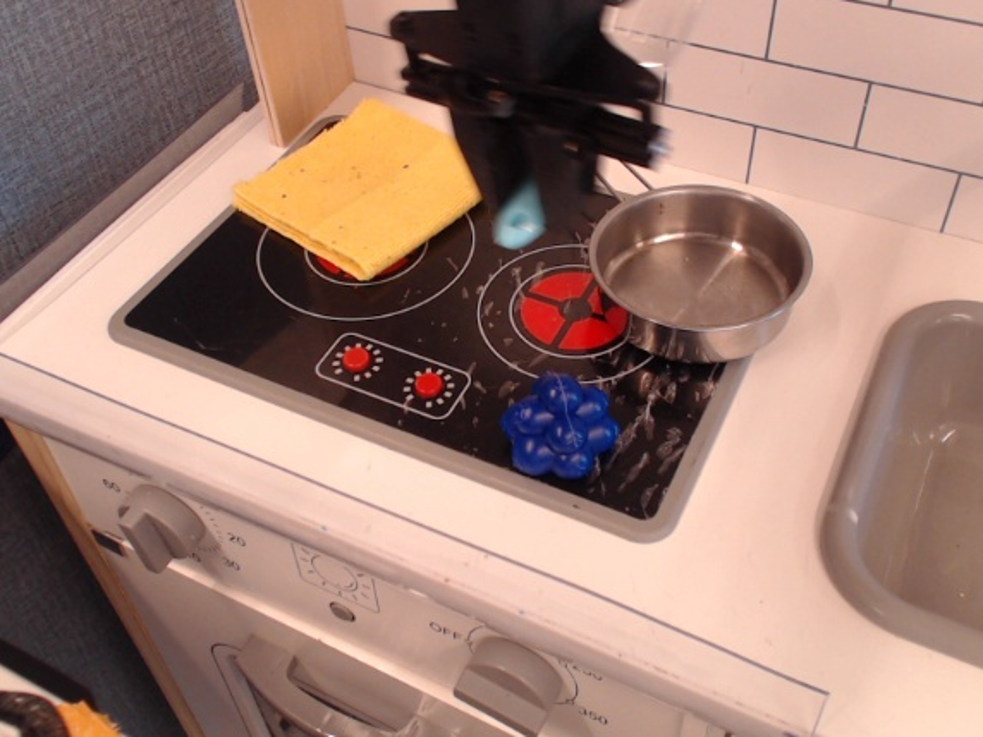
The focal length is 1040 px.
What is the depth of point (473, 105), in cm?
35.2
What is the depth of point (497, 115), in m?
0.359
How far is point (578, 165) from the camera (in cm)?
34.8
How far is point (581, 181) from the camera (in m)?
0.376
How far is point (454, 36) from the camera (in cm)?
34.7
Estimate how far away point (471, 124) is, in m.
0.354
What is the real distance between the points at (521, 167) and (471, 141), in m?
0.035
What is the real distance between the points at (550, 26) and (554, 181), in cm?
5.3
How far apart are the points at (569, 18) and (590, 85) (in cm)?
2.4
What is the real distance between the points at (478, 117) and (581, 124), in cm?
3.7
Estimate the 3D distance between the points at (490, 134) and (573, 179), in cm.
3.6
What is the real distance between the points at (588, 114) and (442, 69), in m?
0.060
